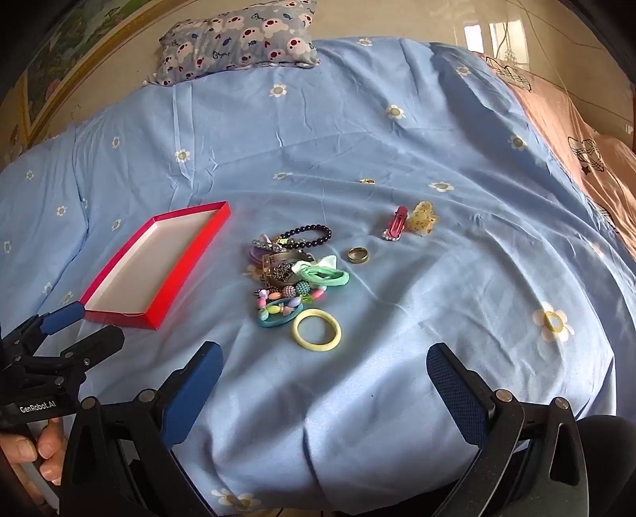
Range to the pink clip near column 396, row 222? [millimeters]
Roughly 302 mm.
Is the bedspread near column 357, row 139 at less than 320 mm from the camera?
No.
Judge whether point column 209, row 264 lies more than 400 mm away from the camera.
No.
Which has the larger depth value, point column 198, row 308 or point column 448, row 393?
Point column 198, row 308.
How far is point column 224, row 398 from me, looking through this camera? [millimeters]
Roughly 155 mm.
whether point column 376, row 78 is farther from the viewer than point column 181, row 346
Yes.
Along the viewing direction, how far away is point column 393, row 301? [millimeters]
Roughly 204 mm.
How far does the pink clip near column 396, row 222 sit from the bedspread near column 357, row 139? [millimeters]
Roughly 346 mm.
